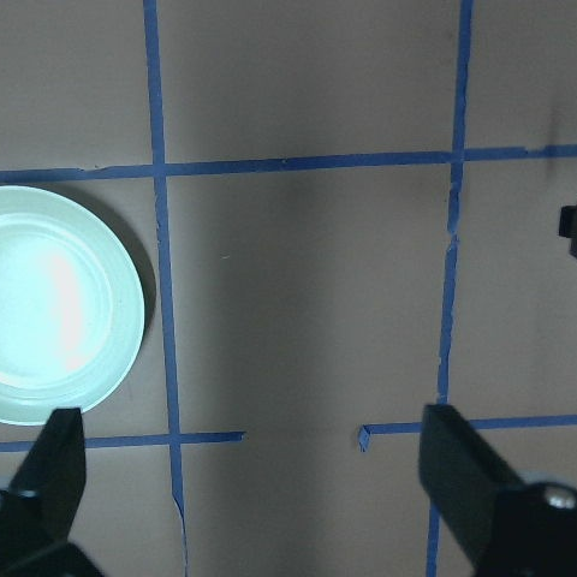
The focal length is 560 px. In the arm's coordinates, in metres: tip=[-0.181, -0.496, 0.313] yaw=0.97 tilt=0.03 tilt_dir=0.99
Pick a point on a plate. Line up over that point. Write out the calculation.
Plate: at (21, 299)
Going straight down, the gripper lands at: (221, 254)
Offset right in the picture ≈ -0.169 m
Offset up in the picture ≈ -0.033 m
Picture right, in the arm's axes = (cos(yaw), sin(yaw)) = (cos(0.97), sin(0.97)) = (0.565, 0.825)
Picture up, in the arm's axes = (-sin(yaw), cos(yaw)) = (-0.825, 0.565)
Move = offset right × picture right + offset up × picture up = -0.169 × (0.565, 0.825) + (-0.033) × (-0.825, 0.565) = (-0.068, -0.158) m
New position = tip + move = (-0.181, -0.496) + (-0.068, -0.158) = (-0.249, -0.654) m
Distance to move = √((-0.068)² + (-0.158)²) = 0.172 m
Lined up to begin with (within 0.02 m)? 0.172 ≥ 0.02, so no
